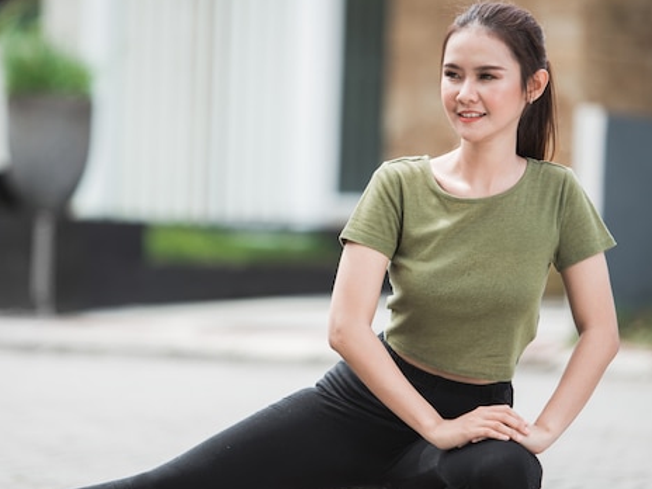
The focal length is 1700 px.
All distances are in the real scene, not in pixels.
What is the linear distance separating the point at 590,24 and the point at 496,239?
10.6m

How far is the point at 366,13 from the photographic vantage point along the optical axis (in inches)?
588

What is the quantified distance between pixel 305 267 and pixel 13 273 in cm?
345

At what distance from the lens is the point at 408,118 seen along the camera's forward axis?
14.8 m

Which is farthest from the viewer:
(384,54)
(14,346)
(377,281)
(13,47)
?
(384,54)

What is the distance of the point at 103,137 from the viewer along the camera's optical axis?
15.1m

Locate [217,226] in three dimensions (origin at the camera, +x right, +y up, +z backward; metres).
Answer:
(-0.95, 0.15, -14.84)

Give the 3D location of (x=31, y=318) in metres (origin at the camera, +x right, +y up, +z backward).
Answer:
(-2.07, -0.52, -11.89)

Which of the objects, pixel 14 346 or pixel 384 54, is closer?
pixel 14 346

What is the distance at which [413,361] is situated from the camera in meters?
3.79

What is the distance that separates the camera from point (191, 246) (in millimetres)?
14426

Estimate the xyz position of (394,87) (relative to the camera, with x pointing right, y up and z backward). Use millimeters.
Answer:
(597, 1373, -14863)

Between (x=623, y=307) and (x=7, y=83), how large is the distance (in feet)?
15.8

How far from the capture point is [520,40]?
374 centimetres

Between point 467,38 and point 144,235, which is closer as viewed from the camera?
point 467,38

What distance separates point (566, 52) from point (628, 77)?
0.86 metres

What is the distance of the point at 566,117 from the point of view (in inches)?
554

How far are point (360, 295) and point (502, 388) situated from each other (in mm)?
412

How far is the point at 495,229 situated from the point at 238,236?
36.8 feet

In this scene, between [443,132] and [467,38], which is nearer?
[467,38]

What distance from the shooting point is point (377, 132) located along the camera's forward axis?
14957mm

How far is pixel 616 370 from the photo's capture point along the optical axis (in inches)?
380

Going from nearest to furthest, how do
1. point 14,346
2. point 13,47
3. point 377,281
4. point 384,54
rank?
point 377,281 < point 14,346 < point 13,47 < point 384,54
